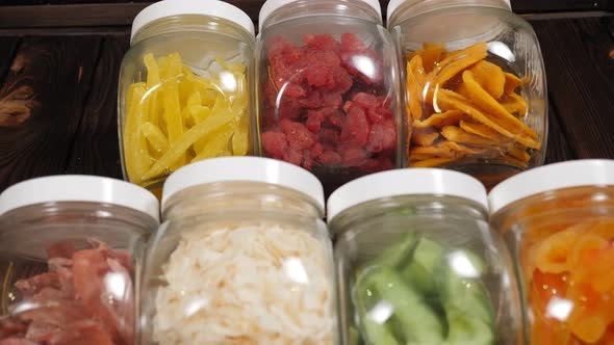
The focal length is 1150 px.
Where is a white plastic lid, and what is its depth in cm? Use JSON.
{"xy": [244, 176], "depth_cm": 60.5}
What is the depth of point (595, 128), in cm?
77.5
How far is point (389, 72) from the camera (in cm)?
67.9
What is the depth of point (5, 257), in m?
0.609
